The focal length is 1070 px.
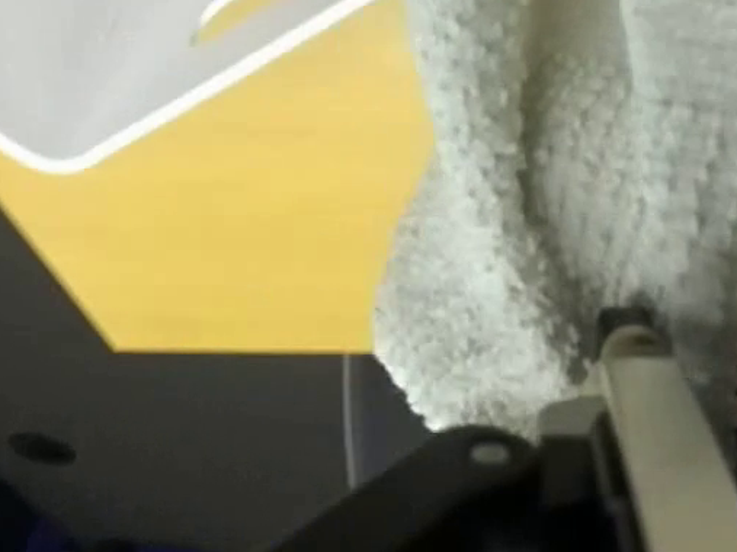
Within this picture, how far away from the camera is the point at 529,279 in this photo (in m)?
0.148

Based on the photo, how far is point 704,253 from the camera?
0.457ft

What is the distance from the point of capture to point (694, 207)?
13.8 centimetres

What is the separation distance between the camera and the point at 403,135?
0.755m

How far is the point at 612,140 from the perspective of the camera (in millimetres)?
146

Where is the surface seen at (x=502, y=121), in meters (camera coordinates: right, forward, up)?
(0.019, 0.145, 0.021)

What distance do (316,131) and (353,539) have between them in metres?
0.683

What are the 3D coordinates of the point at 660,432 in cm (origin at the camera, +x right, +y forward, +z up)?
(3.3, 12.0, -1.8)

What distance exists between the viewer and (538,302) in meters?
0.148

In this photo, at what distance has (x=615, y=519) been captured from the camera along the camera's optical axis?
107 mm

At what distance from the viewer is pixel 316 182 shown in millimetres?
823

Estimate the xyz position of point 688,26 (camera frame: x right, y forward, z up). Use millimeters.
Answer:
(43, 137, 33)

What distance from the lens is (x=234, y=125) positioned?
785 mm
